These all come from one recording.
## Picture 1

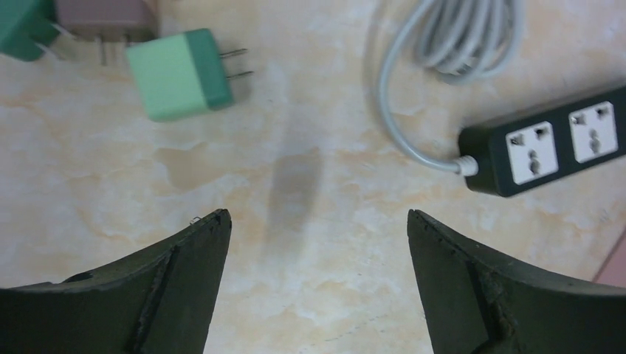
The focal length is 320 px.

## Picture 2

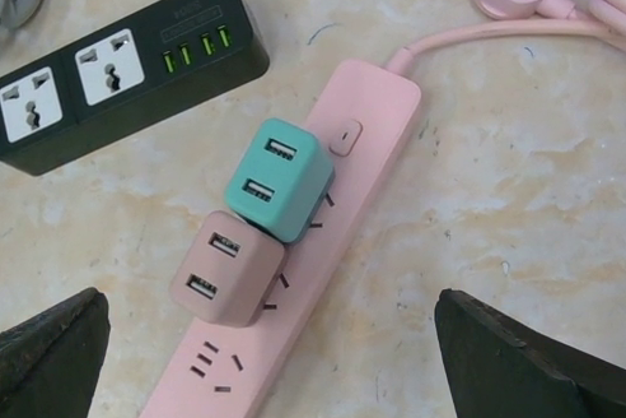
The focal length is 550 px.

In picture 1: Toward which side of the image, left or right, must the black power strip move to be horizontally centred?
left
